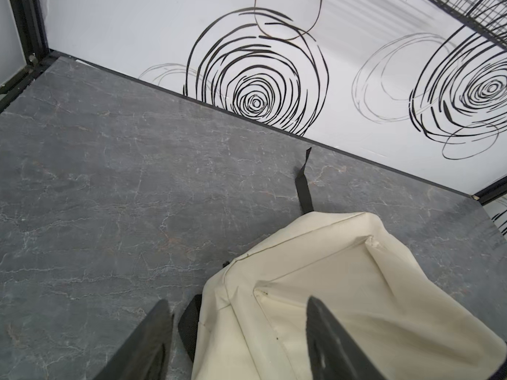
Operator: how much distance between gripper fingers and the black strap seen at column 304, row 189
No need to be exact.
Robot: That's about 40 centimetres.
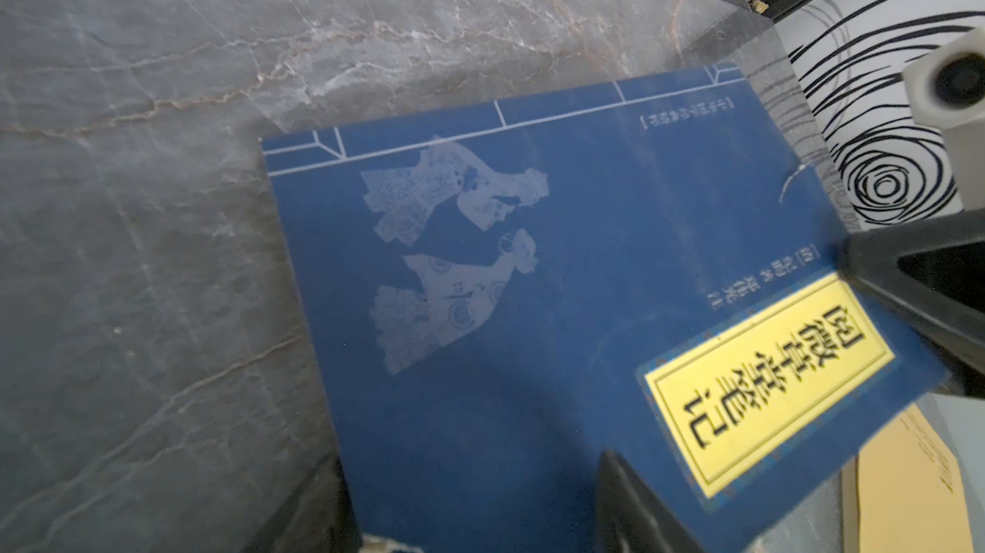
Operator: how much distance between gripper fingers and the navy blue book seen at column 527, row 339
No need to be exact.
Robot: That's about 3 centimetres.
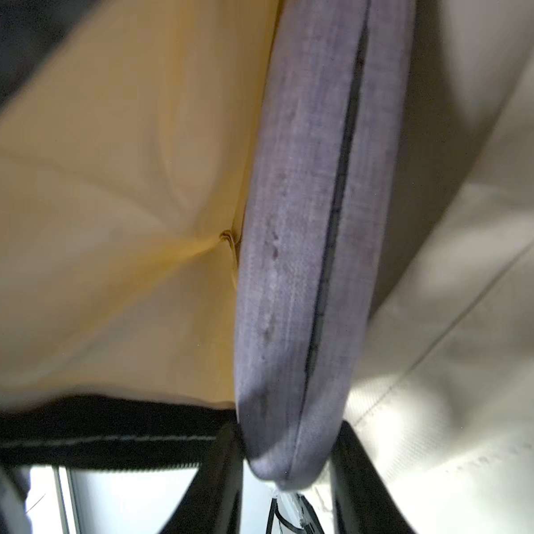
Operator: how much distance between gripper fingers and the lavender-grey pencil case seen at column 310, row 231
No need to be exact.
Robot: That's about 6 centimetres.
